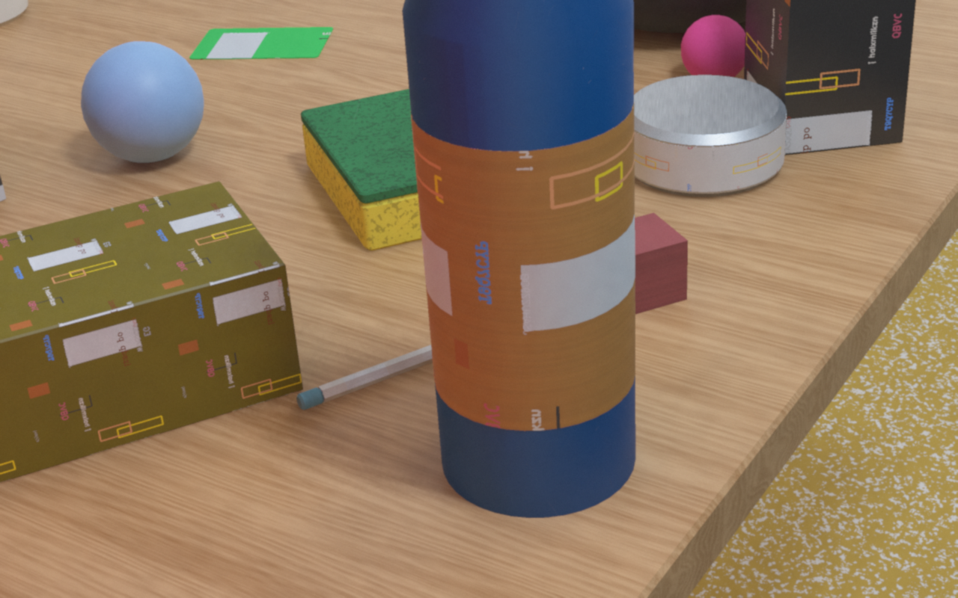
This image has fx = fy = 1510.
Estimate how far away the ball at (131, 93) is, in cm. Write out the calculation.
True span ~ 6.5 cm
Opposite edges: (92, 64), (191, 138)
Span in pixels = sqrt((191 - 92)**2 + (138 - 64)**2) = 124 px
Depth = focal length * true span / span in pixels = 1510 * 6.5 / 124 = 79.2 cm
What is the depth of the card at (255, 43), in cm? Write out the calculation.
True span ~ 8.6 cm
Opposite edges: (198, 44), (325, 42)
Span in pixels = sqrt((325 - 198)**2 + (44 - 42)**2) = 127 px
Depth = focal length * true span / span in pixels = 1510 * 8.6 / 127 = 102.3 cm
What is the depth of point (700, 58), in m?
0.874
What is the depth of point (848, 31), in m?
0.774
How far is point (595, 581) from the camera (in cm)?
52.6
